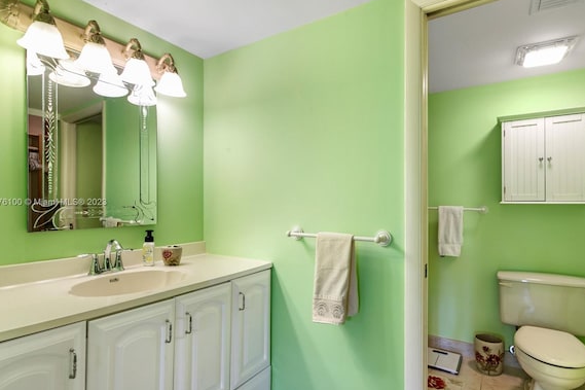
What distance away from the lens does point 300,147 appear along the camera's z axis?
5.32 feet

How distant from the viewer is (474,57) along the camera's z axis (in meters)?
1.92

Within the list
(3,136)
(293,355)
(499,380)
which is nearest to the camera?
(3,136)

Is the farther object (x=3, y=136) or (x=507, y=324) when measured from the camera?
(x=507, y=324)

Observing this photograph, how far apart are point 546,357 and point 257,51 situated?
2.45 meters

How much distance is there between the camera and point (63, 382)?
89 cm

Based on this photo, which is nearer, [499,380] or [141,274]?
[141,274]

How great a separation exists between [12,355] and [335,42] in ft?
5.63

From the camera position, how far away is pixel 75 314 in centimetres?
91

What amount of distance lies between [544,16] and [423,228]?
1316 mm

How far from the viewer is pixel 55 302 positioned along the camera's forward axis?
102cm

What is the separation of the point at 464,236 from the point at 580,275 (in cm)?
76

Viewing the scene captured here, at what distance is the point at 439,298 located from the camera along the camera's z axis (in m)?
2.46

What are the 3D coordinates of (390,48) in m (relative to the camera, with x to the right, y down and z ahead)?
(0.46, -0.68, 1.37)

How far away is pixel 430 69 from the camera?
2.12 m

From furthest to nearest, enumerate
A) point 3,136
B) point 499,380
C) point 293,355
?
1. point 499,380
2. point 293,355
3. point 3,136

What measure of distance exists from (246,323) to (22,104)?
4.60 feet

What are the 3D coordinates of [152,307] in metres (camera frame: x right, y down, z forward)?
(-0.53, 0.42, 1.12)

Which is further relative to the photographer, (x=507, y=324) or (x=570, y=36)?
(x=507, y=324)

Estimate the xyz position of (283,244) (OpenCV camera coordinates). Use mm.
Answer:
(-49, 283, 1660)

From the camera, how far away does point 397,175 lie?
1.34 m

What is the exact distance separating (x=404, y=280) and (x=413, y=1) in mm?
1244

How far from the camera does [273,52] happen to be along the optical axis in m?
1.73
